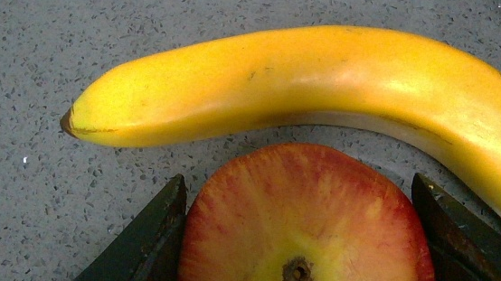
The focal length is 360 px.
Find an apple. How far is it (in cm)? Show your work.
Position in the image: (298, 231)
Endpoints: (185, 229), (421, 229)
Size in the image = 421 - 185 = 236 px
Actual size ≈ 5.2 cm
Depth = focal length · actual size / size in the image = 360 · 5.2 / 236 = 7.9 cm
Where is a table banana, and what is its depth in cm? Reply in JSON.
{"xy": [402, 86], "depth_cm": 11.8}
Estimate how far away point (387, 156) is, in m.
0.145
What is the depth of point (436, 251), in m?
0.079
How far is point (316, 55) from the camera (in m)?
0.124
